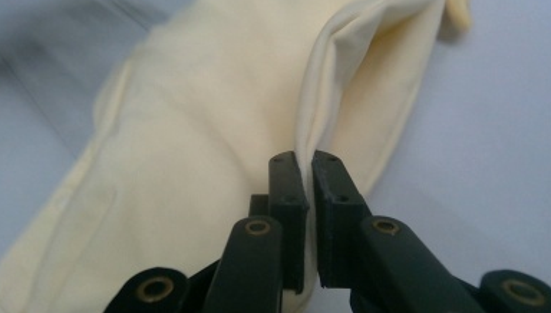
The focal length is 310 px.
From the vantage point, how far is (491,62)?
0.182 metres

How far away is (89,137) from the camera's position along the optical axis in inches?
7.63

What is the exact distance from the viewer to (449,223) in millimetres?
144

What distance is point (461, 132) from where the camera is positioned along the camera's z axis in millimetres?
164

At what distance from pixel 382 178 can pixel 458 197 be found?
0.036 m

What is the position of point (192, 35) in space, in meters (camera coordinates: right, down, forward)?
(-0.050, -0.074, 0.190)

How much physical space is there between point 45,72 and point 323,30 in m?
0.210

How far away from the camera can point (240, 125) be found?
16.3cm

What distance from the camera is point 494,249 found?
13.7 centimetres

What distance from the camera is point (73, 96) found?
0.211m

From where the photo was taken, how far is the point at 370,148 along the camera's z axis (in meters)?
0.149

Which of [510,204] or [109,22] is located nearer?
[510,204]

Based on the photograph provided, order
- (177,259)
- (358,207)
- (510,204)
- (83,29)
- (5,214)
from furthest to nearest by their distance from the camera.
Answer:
1. (83,29)
2. (5,214)
3. (510,204)
4. (177,259)
5. (358,207)

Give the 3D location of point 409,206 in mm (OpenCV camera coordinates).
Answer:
(65, 24, 150)

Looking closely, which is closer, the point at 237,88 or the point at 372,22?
the point at 372,22

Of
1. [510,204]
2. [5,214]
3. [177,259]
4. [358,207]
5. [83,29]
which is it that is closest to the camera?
[358,207]

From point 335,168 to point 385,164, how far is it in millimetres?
66

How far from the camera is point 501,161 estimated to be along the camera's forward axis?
0.506 feet

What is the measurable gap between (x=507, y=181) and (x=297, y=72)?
0.390 ft

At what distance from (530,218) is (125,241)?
0.179 m

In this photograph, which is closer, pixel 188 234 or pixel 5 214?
pixel 188 234

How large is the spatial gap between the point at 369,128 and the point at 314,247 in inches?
3.40

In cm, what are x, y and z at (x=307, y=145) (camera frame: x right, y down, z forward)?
(1.2, -0.4, 11.4)
